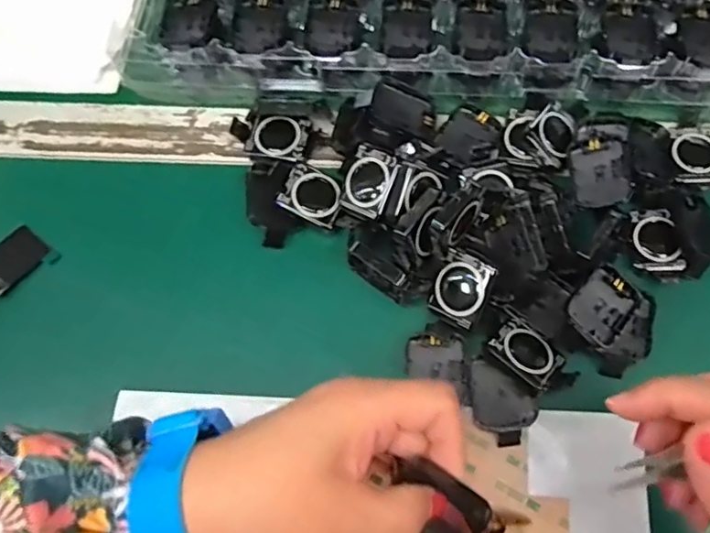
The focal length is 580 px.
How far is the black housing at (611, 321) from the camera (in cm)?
31.1
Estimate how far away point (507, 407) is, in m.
0.298
